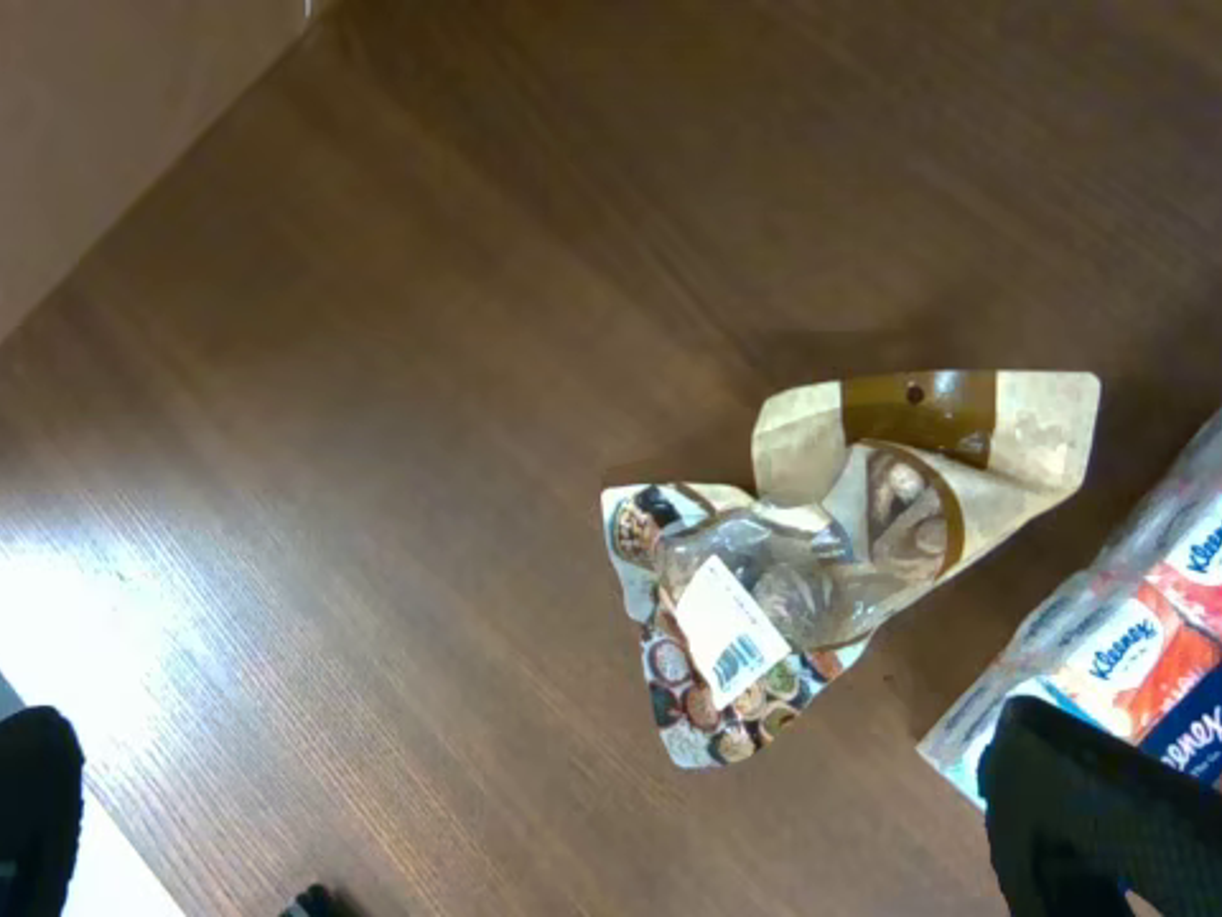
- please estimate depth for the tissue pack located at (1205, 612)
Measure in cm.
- Somewhere near 30.9 cm.
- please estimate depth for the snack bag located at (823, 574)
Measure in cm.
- Somewhere near 34.2 cm.
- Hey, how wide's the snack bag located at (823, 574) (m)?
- That'd be about 0.108 m.
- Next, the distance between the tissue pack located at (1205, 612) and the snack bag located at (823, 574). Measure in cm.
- 14.0 cm or so.
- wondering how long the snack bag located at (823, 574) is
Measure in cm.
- Around 20.5 cm, longest side.
